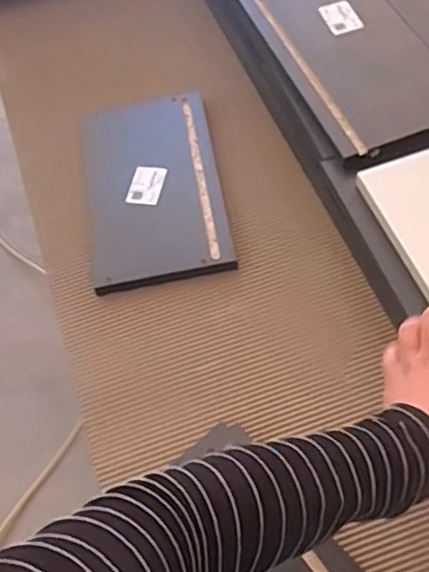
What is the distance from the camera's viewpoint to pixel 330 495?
1.416 ft

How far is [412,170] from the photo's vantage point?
0.726 meters

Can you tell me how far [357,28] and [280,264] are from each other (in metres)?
0.322

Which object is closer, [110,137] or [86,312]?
[86,312]

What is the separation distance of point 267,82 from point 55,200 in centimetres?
31.9

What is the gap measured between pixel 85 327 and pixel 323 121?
0.365 metres

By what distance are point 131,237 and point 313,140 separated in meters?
0.245

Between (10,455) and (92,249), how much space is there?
94.2 cm

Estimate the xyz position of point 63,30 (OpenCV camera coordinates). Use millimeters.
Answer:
(-231, -391, 1025)

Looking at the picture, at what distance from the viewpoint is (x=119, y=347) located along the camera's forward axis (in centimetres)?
76.2

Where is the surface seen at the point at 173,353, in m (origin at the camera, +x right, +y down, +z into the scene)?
(-0.048, 0.079, 0.764)

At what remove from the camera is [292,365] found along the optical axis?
74.2 centimetres

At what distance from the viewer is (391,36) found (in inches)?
32.62

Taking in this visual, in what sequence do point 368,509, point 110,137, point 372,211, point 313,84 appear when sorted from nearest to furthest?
point 368,509
point 372,211
point 313,84
point 110,137

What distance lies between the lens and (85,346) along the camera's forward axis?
763 mm

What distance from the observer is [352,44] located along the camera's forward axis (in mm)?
831

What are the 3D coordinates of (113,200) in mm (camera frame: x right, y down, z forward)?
(-128, -107, 837)

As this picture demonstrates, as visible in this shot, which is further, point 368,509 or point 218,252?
point 218,252

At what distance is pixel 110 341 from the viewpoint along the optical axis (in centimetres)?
76.4

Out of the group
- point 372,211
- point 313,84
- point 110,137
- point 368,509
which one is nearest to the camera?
point 368,509

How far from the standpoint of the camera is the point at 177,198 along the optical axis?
0.831 meters

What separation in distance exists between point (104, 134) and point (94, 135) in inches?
0.53

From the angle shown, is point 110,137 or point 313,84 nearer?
point 313,84
